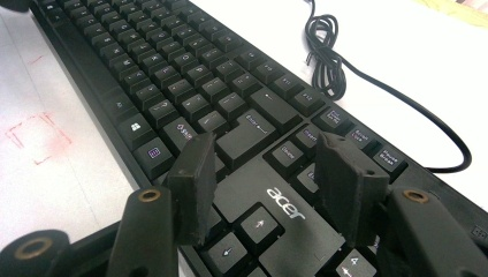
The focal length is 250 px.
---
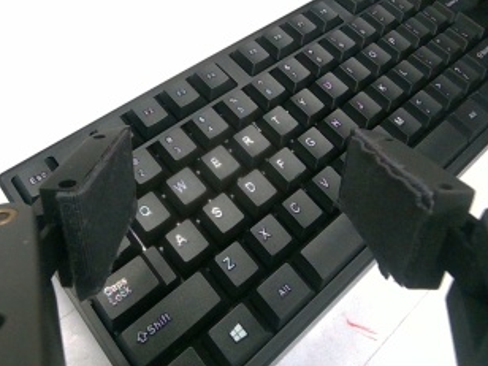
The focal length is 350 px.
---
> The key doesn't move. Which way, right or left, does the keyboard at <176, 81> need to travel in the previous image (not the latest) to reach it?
right
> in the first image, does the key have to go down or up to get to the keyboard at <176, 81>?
up
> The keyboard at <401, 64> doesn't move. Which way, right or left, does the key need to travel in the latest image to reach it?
right
